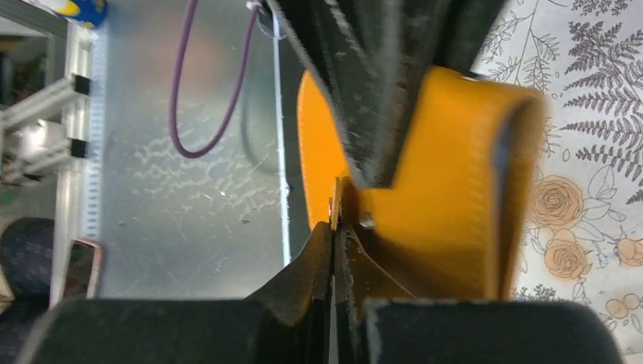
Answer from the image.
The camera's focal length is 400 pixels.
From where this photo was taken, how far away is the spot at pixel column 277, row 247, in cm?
41.1 cm from the camera.

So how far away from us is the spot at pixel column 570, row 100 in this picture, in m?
0.288 m or so.

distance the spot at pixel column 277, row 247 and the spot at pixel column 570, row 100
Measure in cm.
I get 29.0 cm.

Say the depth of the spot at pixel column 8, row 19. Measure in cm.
Close to 190.6 cm.

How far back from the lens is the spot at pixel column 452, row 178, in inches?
3.8 in.

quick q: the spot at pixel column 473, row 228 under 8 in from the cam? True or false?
True.

